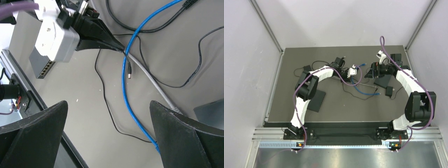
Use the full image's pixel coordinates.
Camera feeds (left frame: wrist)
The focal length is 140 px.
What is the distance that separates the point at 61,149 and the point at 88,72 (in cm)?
26.3

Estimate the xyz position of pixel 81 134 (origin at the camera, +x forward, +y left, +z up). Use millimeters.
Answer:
(388, 88, -141)

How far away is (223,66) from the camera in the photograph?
0.21m

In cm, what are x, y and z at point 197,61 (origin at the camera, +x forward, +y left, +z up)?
(23.0, -14.5, 4.1)

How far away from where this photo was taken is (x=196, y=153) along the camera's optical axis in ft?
0.23

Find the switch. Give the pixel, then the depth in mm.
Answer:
(41, 67), 460 mm

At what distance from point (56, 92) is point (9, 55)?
0.43 metres

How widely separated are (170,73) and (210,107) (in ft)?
0.28

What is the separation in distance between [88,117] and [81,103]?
0.04 meters

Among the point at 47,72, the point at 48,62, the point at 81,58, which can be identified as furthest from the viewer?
the point at 47,72

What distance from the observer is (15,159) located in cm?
6.7

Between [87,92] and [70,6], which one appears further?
[87,92]

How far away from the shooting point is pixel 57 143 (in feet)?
0.39

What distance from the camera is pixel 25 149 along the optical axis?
7.5 cm

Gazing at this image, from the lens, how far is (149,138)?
268 mm

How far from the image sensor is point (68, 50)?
0.17m

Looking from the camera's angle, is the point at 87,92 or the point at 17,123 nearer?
the point at 17,123

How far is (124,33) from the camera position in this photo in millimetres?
310

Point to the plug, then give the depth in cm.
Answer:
(128, 71), 29.0 cm
